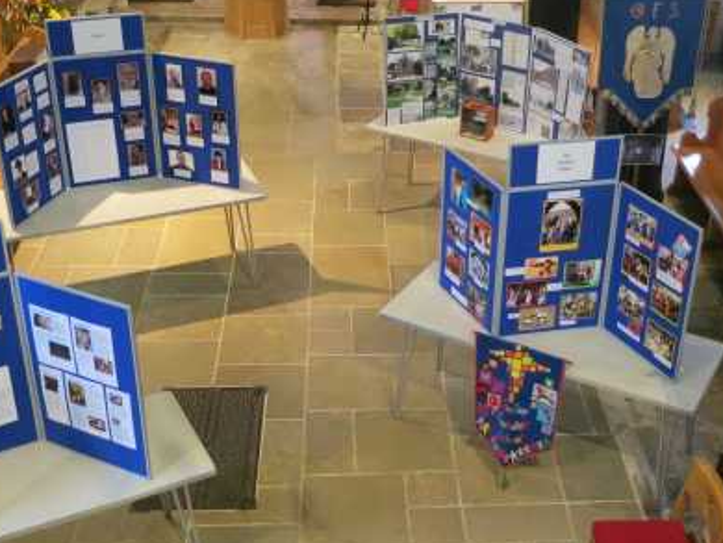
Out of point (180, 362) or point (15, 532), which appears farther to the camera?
point (180, 362)

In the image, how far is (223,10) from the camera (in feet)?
41.2

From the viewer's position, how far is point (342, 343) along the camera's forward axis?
660 centimetres

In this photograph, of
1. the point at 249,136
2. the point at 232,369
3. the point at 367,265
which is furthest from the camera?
the point at 249,136

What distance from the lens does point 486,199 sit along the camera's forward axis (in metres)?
5.17

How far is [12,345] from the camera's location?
14.5 ft

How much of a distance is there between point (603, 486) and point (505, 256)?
4.42ft

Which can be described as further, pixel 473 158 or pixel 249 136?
pixel 249 136

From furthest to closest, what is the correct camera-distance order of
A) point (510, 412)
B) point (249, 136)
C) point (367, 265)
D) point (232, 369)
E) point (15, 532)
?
point (249, 136) > point (367, 265) > point (232, 369) > point (510, 412) > point (15, 532)

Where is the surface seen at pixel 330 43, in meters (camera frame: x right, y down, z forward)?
(-0.33, -2.52, 11.88)

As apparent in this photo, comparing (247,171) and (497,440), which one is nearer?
(497,440)

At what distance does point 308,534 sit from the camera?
518 cm

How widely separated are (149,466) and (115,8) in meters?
9.00

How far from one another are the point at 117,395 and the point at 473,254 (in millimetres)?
1971

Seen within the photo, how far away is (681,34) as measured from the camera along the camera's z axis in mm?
7169

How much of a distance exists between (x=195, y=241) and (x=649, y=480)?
3756 mm

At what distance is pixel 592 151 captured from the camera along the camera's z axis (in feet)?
16.5

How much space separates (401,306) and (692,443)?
175 centimetres

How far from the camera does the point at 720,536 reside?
4049mm

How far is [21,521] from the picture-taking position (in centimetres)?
426

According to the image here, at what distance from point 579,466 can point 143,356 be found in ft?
8.73

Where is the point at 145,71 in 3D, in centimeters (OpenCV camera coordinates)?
(-132, -124, 673)

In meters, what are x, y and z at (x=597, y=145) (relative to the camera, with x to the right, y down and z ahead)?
(1.12, -0.60, 4.99)
